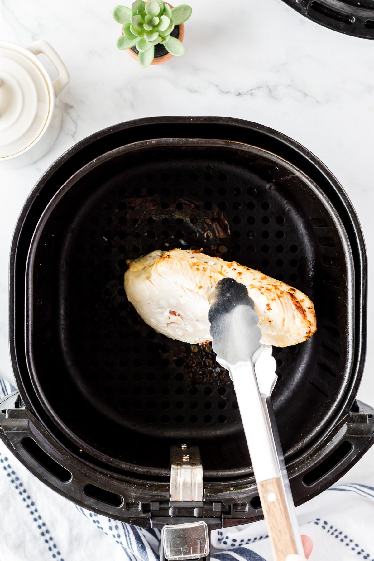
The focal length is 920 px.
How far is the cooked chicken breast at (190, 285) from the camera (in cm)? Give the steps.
Edges: (126, 294), (312, 302)
Actual size: about 13.6 cm
Apparent size = sqrt((312 - 126)^2 + (302 - 294)^2) = 186 px
Depth = focal length * actual size / apparent size = 920 * 13.6 / 186 = 67.3 cm
